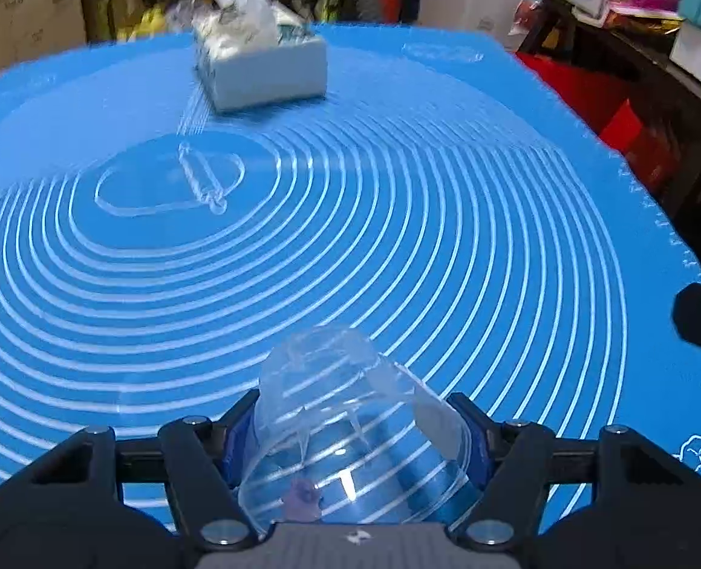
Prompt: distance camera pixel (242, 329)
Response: Its depth is about 19.1 cm.

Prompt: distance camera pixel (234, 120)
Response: Its depth is about 31.7 cm.

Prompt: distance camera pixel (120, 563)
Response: Its depth is about 4.7 cm.

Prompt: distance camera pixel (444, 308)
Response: Its depth is about 20.5 cm.

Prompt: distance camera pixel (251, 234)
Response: Its depth is about 23.1 cm.

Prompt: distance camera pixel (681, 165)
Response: Its depth is about 56.4 cm.

